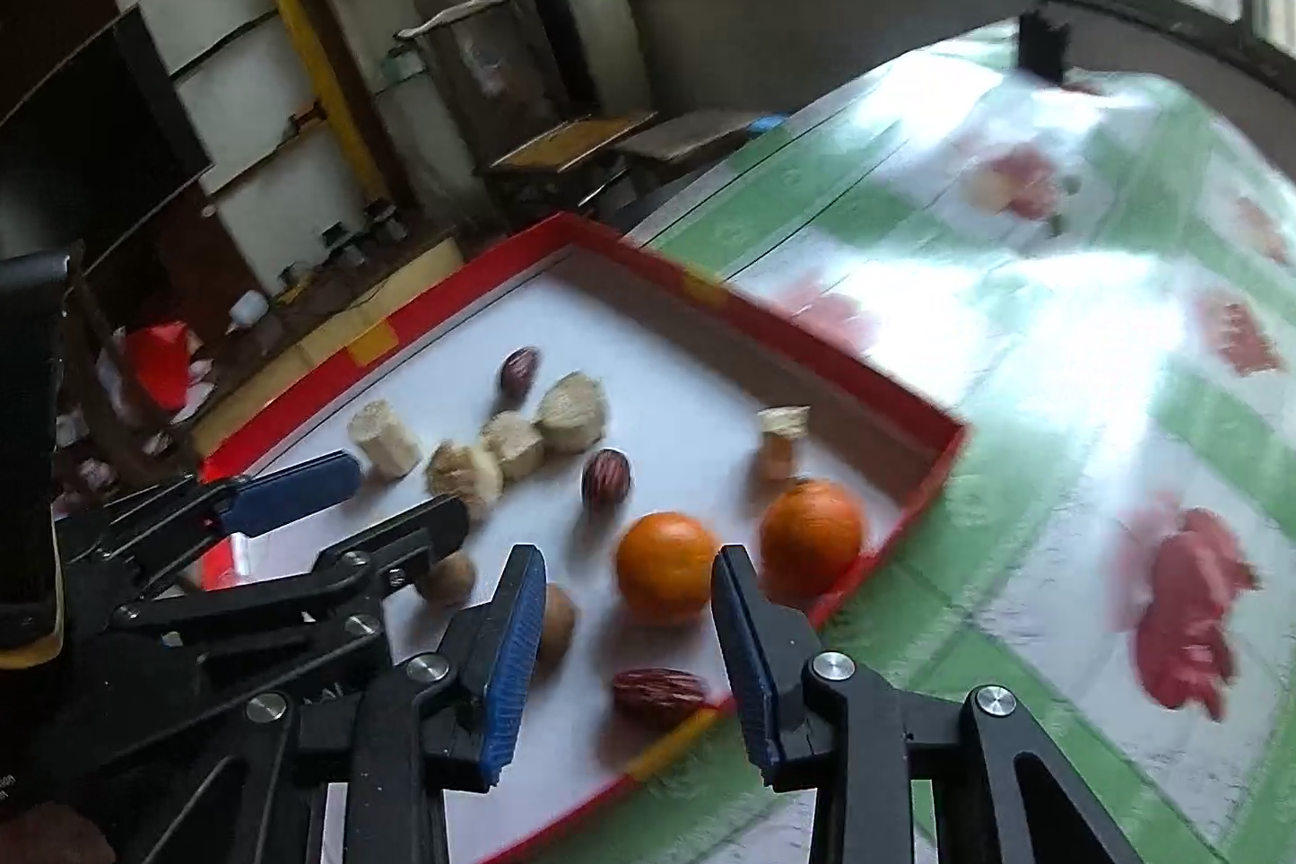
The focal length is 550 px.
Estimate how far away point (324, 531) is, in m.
0.226
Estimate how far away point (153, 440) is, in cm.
102.2
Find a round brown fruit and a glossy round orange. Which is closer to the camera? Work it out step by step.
Round brown fruit: at (517, 374), depth: about 24.2 cm
Glossy round orange: at (666, 553), depth: about 15.1 cm
Comparison: 15.1 < 24.2
Closer to the camera: glossy round orange
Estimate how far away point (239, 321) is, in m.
1.565
